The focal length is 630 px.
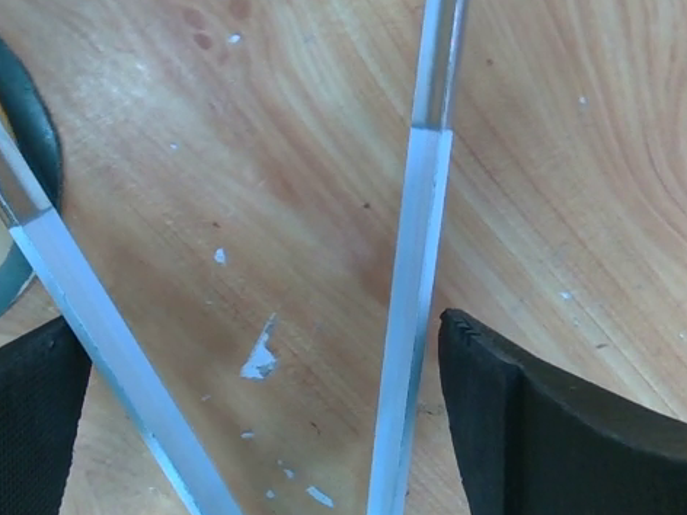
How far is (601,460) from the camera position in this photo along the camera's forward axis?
76 millimetres

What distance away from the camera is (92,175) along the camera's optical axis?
5.63 inches

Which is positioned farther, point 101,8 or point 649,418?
point 101,8

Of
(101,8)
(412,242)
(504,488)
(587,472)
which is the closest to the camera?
(587,472)

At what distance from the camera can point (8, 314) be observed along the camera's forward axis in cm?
14.6

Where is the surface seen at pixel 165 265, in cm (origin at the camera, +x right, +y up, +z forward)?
(-4.4, -0.2, 15.0)

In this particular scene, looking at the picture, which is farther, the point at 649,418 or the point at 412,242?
the point at 412,242

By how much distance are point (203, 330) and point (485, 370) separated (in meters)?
0.072

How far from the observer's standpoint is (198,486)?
0.518ft

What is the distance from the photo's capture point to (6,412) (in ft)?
0.326

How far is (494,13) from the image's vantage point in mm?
150

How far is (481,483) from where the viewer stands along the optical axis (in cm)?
12.1

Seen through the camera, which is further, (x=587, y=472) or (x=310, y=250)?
(x=310, y=250)

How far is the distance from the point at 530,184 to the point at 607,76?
0.104ft

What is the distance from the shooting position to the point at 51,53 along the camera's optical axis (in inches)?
5.37

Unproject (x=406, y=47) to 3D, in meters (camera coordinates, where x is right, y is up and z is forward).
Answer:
(0.015, 0.050, 0.148)

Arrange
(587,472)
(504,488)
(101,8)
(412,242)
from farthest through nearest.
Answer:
(412,242) > (101,8) > (504,488) > (587,472)

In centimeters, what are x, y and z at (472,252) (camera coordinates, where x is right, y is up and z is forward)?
(3.2, 0.1, 16.1)

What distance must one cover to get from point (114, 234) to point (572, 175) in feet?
0.374

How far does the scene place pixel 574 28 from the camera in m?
0.154

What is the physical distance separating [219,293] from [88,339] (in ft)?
0.107

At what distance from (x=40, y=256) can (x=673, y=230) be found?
158 mm

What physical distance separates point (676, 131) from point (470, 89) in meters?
0.054
